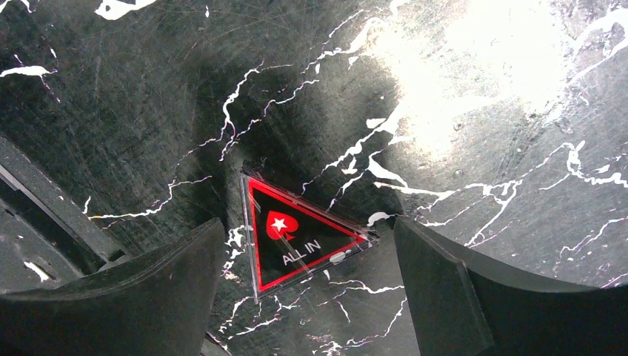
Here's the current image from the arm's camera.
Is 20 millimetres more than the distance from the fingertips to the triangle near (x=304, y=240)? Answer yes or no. Yes
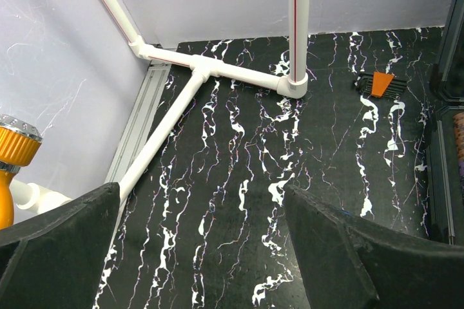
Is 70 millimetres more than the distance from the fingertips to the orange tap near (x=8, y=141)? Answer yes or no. No
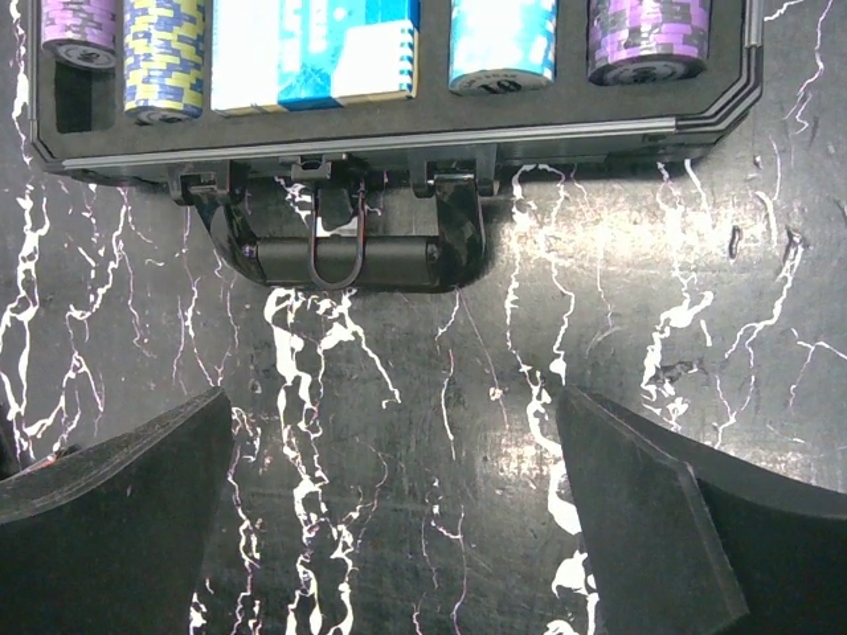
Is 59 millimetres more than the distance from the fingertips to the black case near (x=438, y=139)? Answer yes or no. No
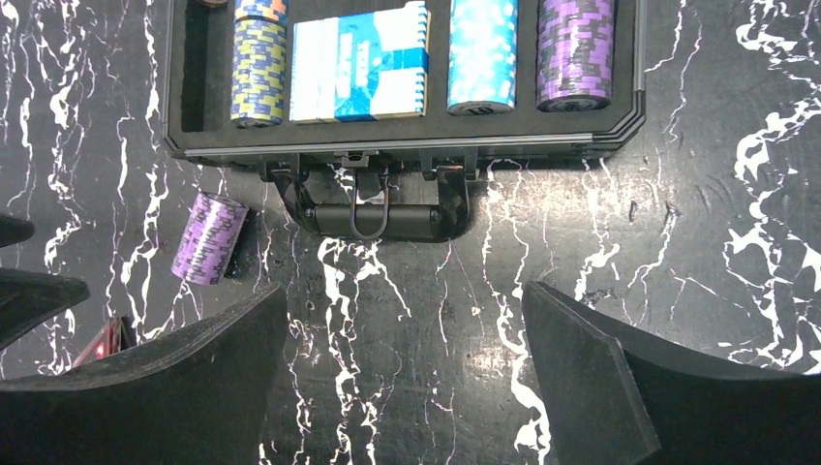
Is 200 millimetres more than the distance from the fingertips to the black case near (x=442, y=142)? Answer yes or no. Yes
